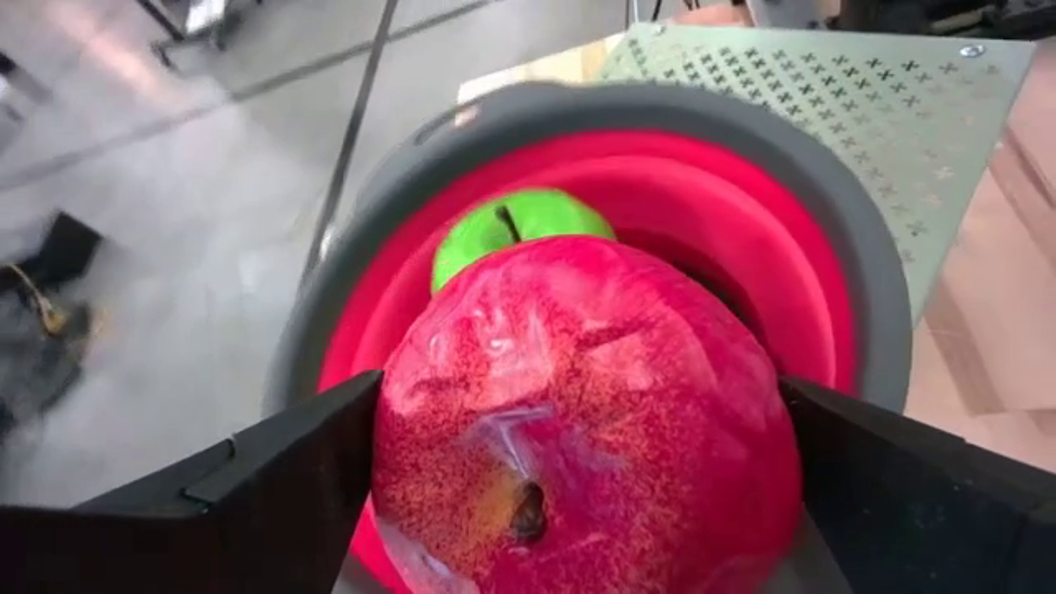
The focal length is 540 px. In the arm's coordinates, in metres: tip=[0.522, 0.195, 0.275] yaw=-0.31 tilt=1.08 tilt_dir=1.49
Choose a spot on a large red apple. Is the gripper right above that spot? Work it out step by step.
Large red apple: pixel (588, 419)
Where the gripper would land: (582, 395)
Gap right in the image ≈ 0.009 m
Gap up in the image ≈ -0.021 m
Image right, in the arm's axes = (cos(yaw), sin(yaw)) = (cos(-0.31), sin(-0.31)) = (0.952, -0.305)
Image up, in the arm's axes = (-sin(yaw), cos(yaw)) = (0.305, 0.952)
Move = gap right * image right + gap up * image up = 0.009 * (0.952, -0.305) + (-0.021) * (0.305, 0.952) = (0.002, -0.023) m
Target = tip + move = (0.522, 0.195) + (0.002, -0.023) = (0.524, 0.172) m
Distance to move = sqrt(0.002^2 + (-0.023)^2) = 0.023 m
Lined up (within 0.02 m)? 0.023 >= 0.02, so no
